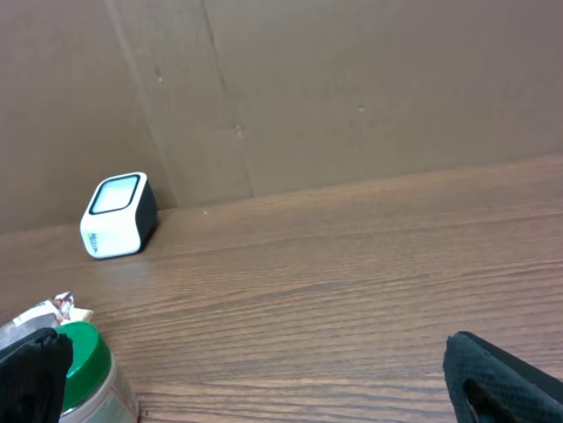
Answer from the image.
Measured point to point, the surface at (99,364) and the surface at (473,200) are 0.459 m apart.
distance from the surface at (278,324) to the surface at (153,119) is roughly 0.418 m
Taking depth into account, the surface at (102,307) and the surface at (377,294) are 0.322 m apart.
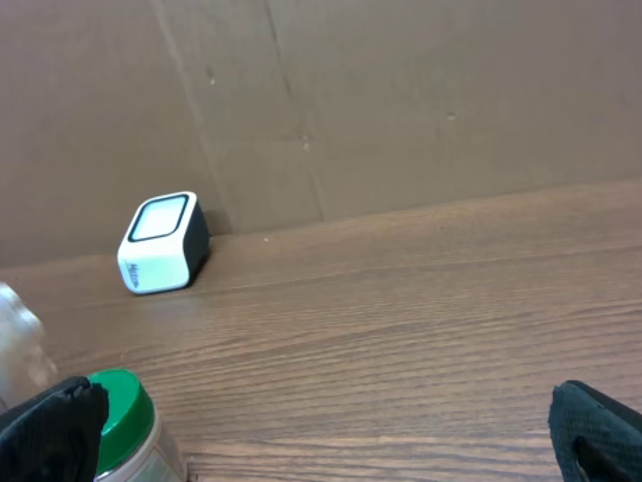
Measured point to point, the surface at (582,107) and the surface at (166,67) are 0.526 m apart.
distance from the surface at (106,144) to the surface at (315,358) is roughly 0.488 m
Taking depth into account, the surface at (456,323) and the surface at (16,457) are 0.356 m apart.
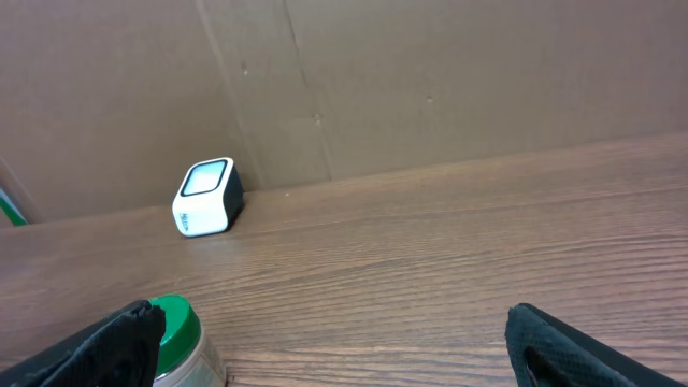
Measured point to point, the surface at (16,100) and the surface at (595,324) are 1.013 m apart.
distance from the surface at (390,53) to the surface at (409,253) is roughly 0.316 m
Taking depth into account, the surface at (76,76) and the surface at (24,130) are 0.217 m apart.
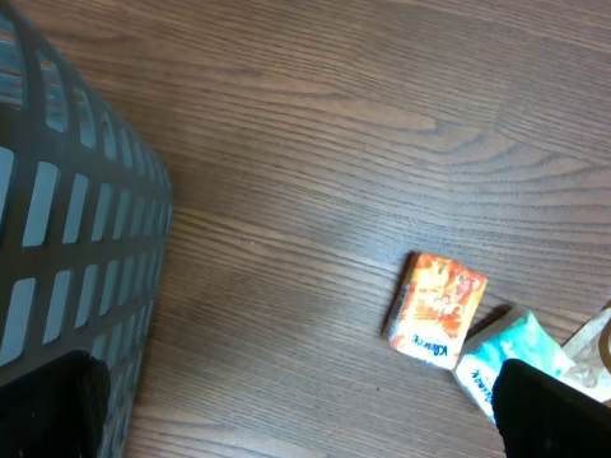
Measured point to point, the surface at (307,411) and the surface at (551,24) are 0.371 m apart.
distance from the surface at (126,393) to the surface at (409,96) is roughly 0.309 m
Taking depth into account, the surface at (203,196) and the surface at (74,40) are 0.171 m apart.
